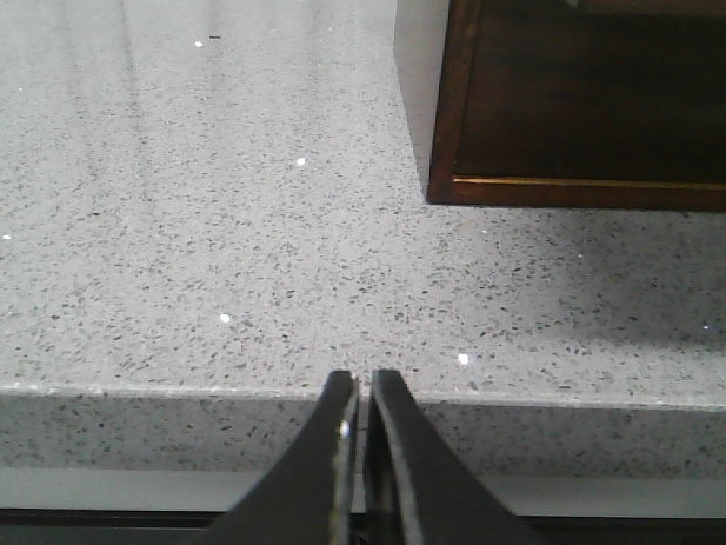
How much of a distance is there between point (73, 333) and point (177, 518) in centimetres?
7.5

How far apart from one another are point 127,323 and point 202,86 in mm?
249

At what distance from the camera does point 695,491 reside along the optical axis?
0.209 metres

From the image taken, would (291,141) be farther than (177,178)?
Yes

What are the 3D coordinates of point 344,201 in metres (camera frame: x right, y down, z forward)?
(-0.009, -0.035, 0.286)

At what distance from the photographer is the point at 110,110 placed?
368 mm

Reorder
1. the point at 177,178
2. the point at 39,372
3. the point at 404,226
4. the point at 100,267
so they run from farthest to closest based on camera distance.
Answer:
the point at 177,178
the point at 404,226
the point at 100,267
the point at 39,372

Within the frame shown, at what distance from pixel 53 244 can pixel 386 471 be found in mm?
216

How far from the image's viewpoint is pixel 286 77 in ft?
1.420

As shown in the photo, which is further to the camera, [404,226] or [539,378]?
[404,226]

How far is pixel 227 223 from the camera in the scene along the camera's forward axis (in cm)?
26.7

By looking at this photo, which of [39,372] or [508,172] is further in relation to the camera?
[508,172]

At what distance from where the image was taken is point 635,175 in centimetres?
27.5

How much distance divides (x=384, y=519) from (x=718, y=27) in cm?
24.3

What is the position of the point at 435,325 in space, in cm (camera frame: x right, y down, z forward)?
(2.7, 2.0, 21.7)

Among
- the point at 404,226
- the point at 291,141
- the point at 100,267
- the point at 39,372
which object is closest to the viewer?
the point at 39,372

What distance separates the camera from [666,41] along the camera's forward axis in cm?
23.7

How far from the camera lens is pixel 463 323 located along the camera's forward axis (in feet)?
0.714

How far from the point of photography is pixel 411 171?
1.032ft

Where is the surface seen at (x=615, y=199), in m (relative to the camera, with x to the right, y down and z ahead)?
(0.123, -0.036, 0.281)

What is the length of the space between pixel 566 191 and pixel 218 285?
0.169m

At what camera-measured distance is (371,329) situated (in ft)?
0.703

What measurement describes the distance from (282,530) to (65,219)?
0.793 feet
